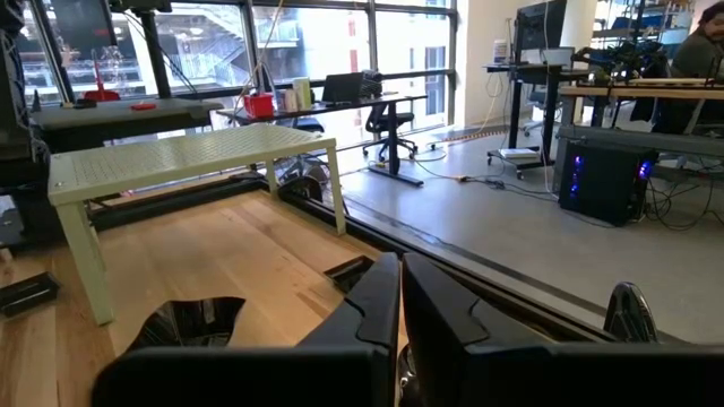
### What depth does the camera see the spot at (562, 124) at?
290.7 cm

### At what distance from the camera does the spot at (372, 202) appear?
308.2 cm

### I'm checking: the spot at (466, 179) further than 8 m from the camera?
no

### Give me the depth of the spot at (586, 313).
164.6 cm

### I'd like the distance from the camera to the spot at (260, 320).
38.6 cm

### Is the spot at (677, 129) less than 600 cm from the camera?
yes

